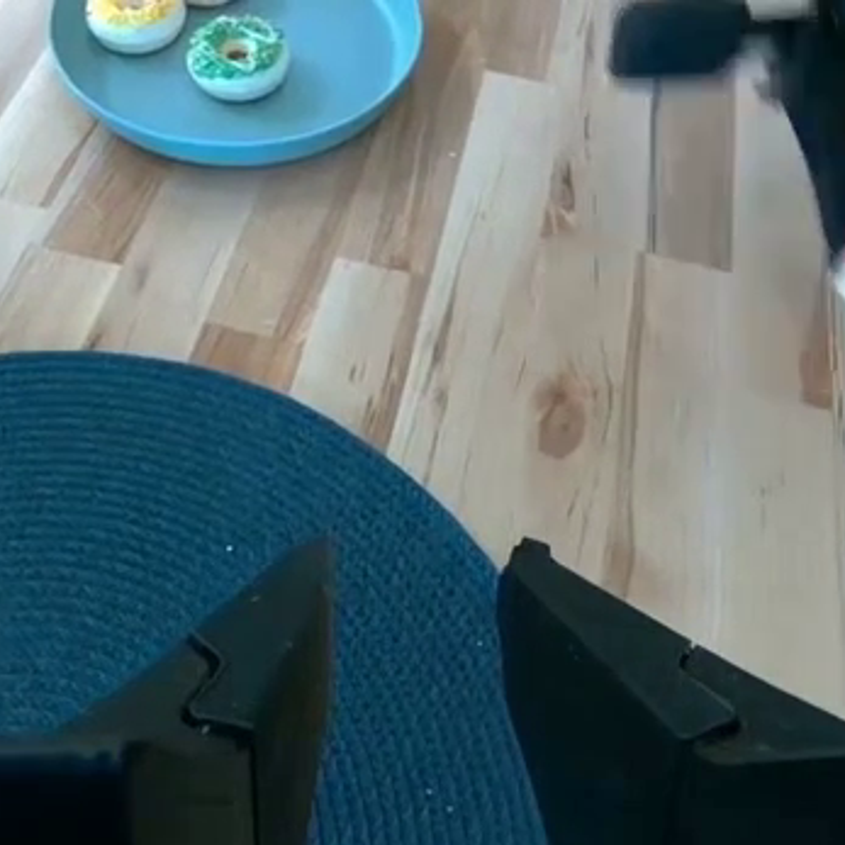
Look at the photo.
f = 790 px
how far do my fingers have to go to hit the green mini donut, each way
Approximately 70 millimeters to the left, 104 millimeters up and 340 millimeters forward.
